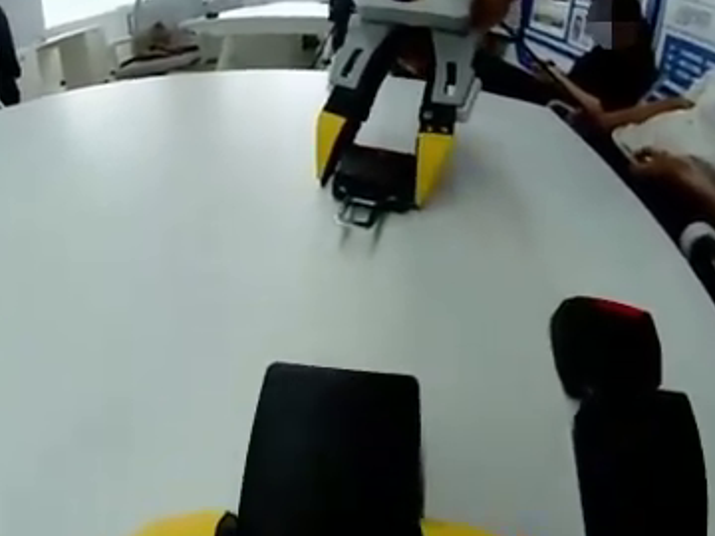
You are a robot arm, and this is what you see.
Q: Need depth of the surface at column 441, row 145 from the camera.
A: About 10 inches from the camera.
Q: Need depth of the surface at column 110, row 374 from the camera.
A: About 6 inches from the camera.
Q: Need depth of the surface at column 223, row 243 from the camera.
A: About 9 inches from the camera.
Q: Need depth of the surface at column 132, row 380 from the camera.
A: About 6 inches from the camera.
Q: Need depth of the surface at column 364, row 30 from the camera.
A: About 11 inches from the camera.
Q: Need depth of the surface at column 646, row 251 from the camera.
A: About 11 inches from the camera.
